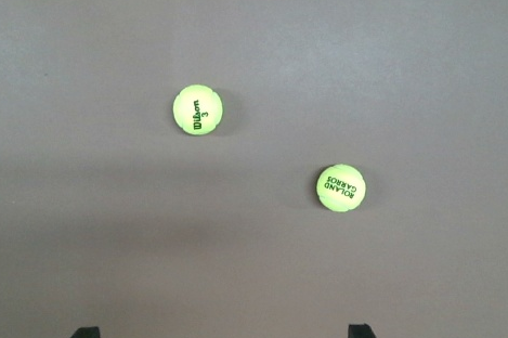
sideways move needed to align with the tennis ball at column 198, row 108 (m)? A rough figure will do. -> left: 0.06
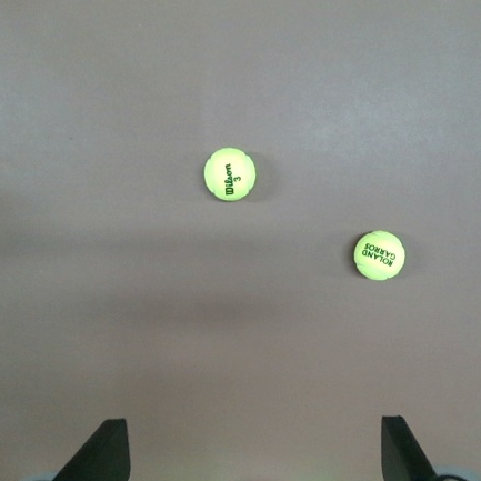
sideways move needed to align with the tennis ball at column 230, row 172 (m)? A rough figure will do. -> left: 0.05
